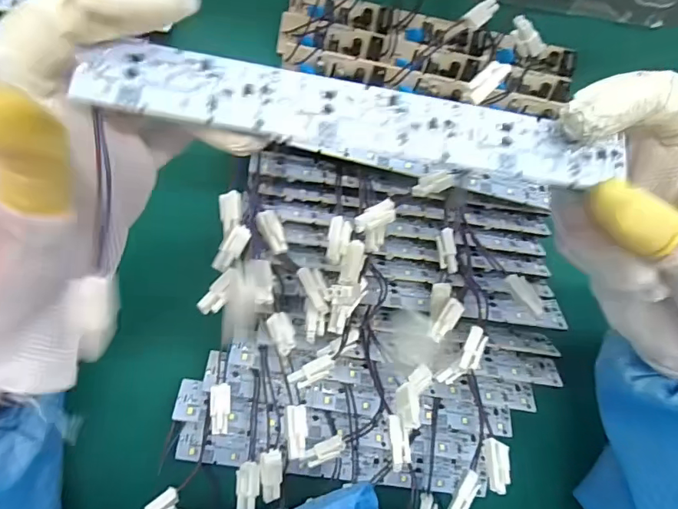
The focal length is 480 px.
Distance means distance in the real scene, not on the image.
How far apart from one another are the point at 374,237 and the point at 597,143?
0.12 meters

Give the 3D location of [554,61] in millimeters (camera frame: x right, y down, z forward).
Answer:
(146, -131, 323)

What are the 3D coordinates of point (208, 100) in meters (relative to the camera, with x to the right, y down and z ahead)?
(-0.043, -0.051, 0.155)

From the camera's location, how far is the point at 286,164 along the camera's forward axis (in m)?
0.29

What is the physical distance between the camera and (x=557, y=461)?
1.152 feet

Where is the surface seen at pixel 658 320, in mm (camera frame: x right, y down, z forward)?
(136, 28, 207)

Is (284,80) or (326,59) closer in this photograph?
(284,80)

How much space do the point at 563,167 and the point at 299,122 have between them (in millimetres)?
96

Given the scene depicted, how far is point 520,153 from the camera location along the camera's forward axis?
0.17 meters

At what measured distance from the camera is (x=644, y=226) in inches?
6.56

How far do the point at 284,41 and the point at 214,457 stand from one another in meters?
0.26

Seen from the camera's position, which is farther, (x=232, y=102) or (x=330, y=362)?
(x=330, y=362)

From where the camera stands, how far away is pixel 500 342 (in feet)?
1.00

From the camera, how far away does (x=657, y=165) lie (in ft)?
0.61

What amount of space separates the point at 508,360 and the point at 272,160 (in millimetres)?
195

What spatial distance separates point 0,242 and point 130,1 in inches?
3.13

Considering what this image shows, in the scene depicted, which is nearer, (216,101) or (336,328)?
(216,101)

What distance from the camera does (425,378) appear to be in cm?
26.9

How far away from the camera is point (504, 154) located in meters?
0.17

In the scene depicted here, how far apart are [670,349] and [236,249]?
0.21 meters

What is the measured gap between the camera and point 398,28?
30.8cm

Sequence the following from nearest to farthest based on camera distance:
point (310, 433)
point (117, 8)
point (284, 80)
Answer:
point (117, 8) → point (284, 80) → point (310, 433)

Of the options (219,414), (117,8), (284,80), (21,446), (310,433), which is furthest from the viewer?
(310,433)
